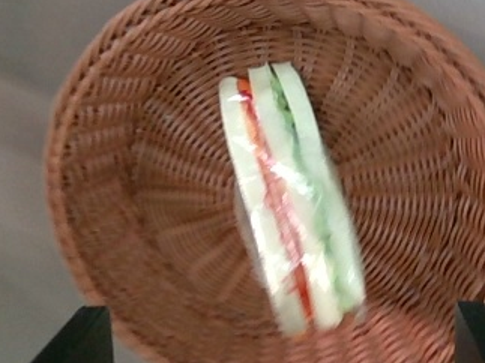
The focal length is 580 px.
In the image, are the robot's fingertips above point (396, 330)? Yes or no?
yes
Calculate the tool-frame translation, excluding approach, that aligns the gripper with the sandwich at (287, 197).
0.006m left; 0.023m down
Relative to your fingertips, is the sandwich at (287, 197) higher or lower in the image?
higher
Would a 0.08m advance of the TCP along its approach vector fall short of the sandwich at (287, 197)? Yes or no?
yes
